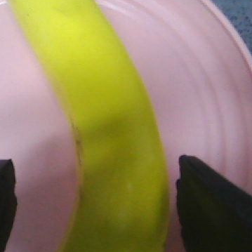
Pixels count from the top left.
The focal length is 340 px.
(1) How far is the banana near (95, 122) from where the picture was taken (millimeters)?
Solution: 126 millimeters
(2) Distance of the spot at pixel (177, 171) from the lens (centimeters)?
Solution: 16.5 centimeters
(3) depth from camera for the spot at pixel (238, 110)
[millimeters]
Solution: 163 millimeters
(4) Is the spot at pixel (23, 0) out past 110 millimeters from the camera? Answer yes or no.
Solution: yes
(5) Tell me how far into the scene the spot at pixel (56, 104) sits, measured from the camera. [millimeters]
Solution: 170 millimeters
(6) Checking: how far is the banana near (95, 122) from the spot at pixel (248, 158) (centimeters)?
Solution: 7.2 centimeters
